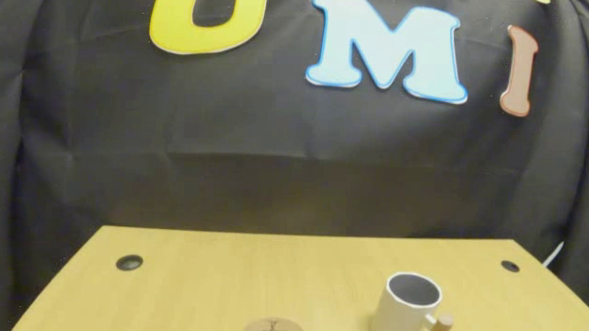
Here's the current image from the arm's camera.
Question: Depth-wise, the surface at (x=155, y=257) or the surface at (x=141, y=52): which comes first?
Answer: surface at (x=155, y=257)

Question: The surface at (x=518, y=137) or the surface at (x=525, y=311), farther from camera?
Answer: surface at (x=518, y=137)

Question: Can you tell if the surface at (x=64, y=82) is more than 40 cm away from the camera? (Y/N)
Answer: Y

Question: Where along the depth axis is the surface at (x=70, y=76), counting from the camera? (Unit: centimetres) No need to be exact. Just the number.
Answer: 66

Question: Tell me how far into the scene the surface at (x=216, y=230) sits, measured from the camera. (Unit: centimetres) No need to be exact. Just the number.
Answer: 75

